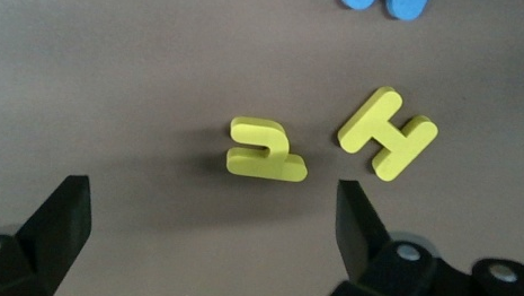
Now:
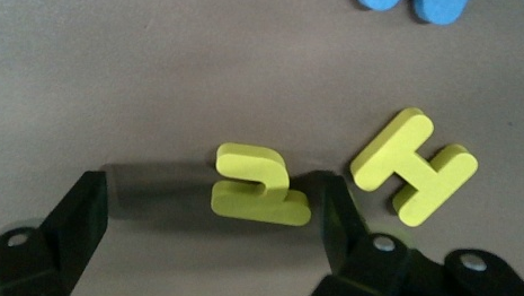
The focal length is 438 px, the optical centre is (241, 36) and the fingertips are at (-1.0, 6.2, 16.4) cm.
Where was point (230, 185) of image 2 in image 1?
[241, 150]
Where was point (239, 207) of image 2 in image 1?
[249, 167]
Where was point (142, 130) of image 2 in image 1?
[170, 105]
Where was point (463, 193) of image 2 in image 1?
[427, 154]
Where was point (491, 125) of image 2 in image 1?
[449, 100]
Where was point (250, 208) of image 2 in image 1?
[258, 168]
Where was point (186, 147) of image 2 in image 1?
[206, 119]
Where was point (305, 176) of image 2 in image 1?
[302, 142]
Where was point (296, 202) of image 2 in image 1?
[295, 163]
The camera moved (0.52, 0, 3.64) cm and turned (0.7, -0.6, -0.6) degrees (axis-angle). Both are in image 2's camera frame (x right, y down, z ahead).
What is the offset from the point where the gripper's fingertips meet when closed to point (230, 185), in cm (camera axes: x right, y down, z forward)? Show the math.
Match in image 1: (241, 150)
Lens distortion: small
With the camera's turn undone = (241, 150) rotated by (-0.7, 0.6, 0.6) degrees = (244, 156)
Disparity in y = 156 − 185 = -29 px
Pixels from centre = 156 − 36 = 120 px
Depth = (focal length × move down − pixels from centre × move ahead) / disparity = (438 × 0 − 120 × 3.64) / (-29) = (0 − 436.8) / (-29) = -436.8 / (-29) = 15.1 cm
Right of the camera = (x − centre x) × depth / focal length = (230 − 241) × 15.1 / 438 = -0.4 cm
Down from the camera = (y − centre y) × depth / focal length = (185 − 36) × 15.1 / 438 = 5.1 cm
Offset = (right, down, depth) − fingertips = (-0.4, 5.1, 15.1) − (-1.0, 6.2, 16.4) = (0.6, -1.1, -1.3) cm
Is that point where the fingertips would close? maybe
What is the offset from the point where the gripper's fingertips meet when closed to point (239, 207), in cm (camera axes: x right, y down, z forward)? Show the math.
Match in image 1: (249, 167)
Lens distortion: small
With the camera's turn undone = (249, 167) rotated by (-0.7, 0.6, 0.6) degrees = (252, 173)
Disparity in y = 173 − 207 = -34 px
Pixels from centre = 173 − 36 = 137 px
Depth = (focal length × move down − pixels from centre × move ahead) / disparity = (438 × 0 − 137 × 3.64) / (-34) = (0 − 498.68) / (-34) = -498.68 / (-34) = 14.7 cm
Right of the camera = (x − centre x) × depth / focal length = (239 − 241) × 14.7 / 438 = -0.1 cm
Down from the camera = (y − centre y) × depth / focal length = (207 − 36) × 14.7 / 438 = 5.7 cm
Offset = (right, down, depth) − fingertips = (-0.1, 5.7, 14.7) − (-1.0, 6.2, 16.4) = (0.9, -0.5, -1.7) cm
Is that point where the fingertips would close? yes
